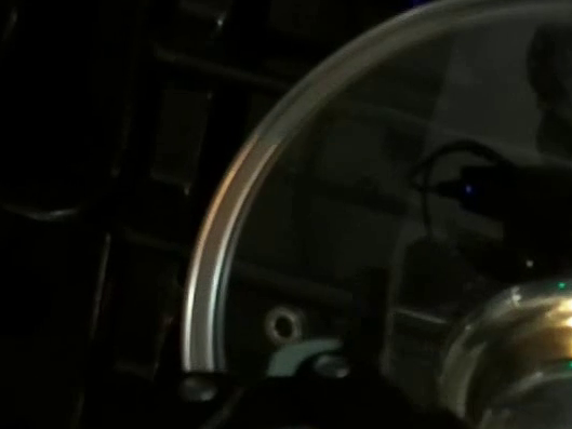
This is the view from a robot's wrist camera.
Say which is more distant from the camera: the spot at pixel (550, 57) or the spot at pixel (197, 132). the spot at pixel (197, 132)
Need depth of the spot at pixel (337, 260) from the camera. 0.212 m
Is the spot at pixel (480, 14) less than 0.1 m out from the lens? no
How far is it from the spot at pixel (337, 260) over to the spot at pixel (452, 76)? 0.058 m
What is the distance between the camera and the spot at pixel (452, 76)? 0.189 m
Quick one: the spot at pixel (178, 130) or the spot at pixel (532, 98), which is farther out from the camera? the spot at pixel (178, 130)
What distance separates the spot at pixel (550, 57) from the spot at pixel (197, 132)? 0.107 m
